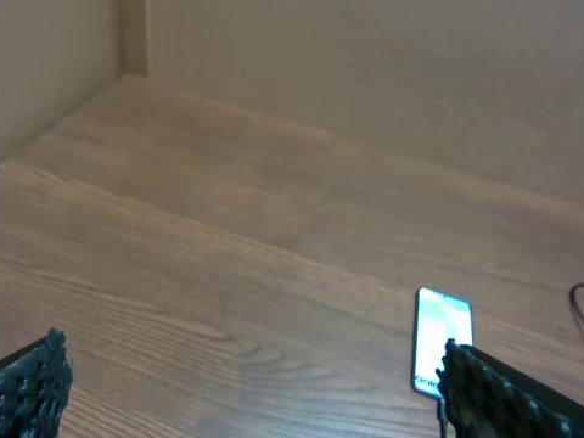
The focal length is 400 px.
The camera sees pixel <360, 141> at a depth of 86.0 centimetres.
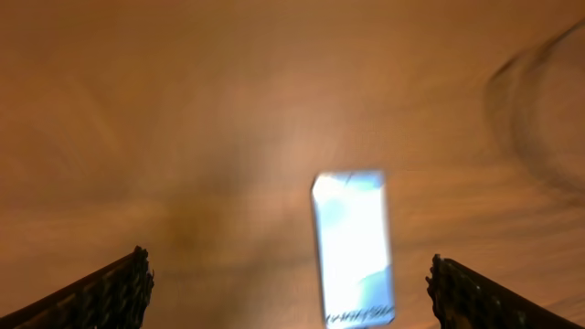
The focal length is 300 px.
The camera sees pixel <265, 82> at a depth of 31.0 centimetres.
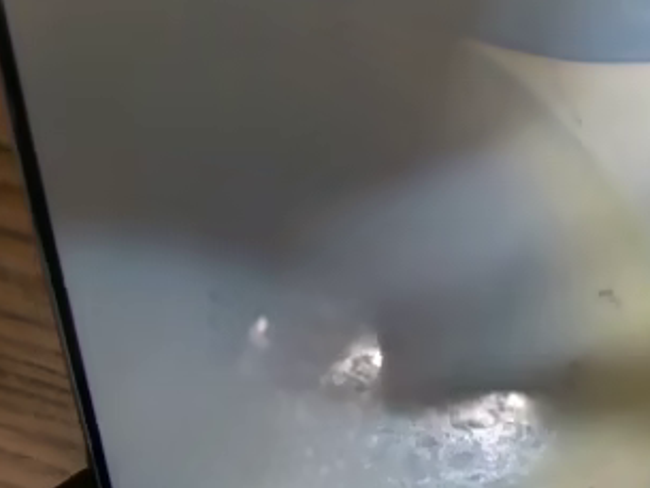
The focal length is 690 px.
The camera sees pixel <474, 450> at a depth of 8.2 centimetres.
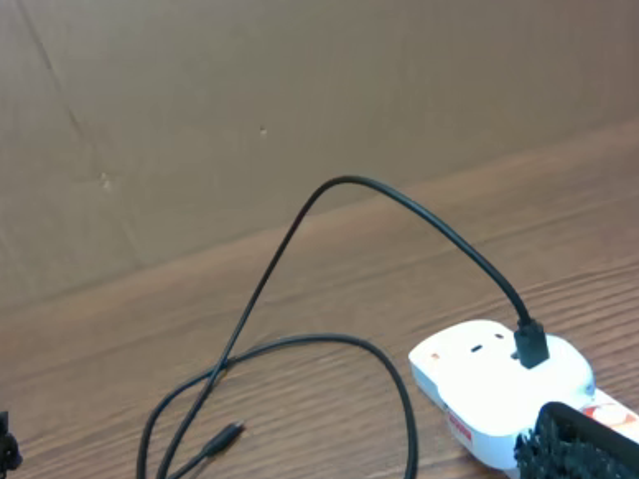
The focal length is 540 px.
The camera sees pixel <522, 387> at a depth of 26.4 centimetres.
